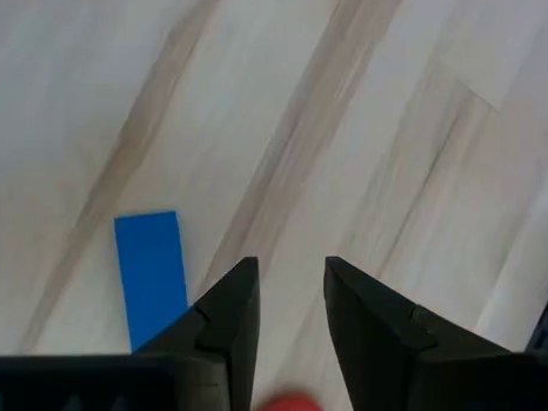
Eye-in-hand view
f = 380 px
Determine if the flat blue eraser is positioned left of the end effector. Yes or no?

yes

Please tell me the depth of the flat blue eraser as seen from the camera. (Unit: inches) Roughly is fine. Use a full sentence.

Measured from the camera, the flat blue eraser is 5 inches away.

